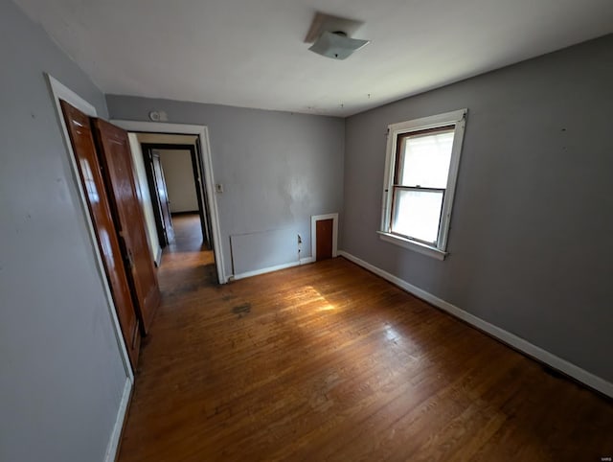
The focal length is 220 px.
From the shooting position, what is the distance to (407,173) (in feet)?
9.21

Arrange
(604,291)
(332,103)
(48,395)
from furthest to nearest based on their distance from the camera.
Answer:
(332,103) > (604,291) > (48,395)

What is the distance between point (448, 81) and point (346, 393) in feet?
9.34

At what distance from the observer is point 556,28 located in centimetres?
131

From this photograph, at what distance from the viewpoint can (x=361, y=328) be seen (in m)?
2.28

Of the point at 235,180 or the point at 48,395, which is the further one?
the point at 235,180

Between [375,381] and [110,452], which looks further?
[375,381]

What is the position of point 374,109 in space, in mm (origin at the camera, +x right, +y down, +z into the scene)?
(923, -1657, 3057)

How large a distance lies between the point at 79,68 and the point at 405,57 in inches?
96.2

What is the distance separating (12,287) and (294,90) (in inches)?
94.6

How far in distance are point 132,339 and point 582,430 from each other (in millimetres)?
3198

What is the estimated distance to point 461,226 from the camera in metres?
2.26

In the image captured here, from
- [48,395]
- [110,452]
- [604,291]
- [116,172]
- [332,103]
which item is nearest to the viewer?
[48,395]

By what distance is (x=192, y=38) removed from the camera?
1370 mm

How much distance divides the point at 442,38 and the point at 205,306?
10.6 ft

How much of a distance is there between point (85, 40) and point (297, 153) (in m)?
2.33

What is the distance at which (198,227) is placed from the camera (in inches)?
260

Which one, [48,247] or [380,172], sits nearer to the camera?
[48,247]

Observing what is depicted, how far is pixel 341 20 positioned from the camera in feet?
4.04

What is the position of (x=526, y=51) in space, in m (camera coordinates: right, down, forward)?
(1.54, -1.26, 1.56)

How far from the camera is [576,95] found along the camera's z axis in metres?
1.51

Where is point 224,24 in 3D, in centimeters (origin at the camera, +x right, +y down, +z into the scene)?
(-46, -115, 125)

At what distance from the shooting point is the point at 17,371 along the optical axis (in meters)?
0.76
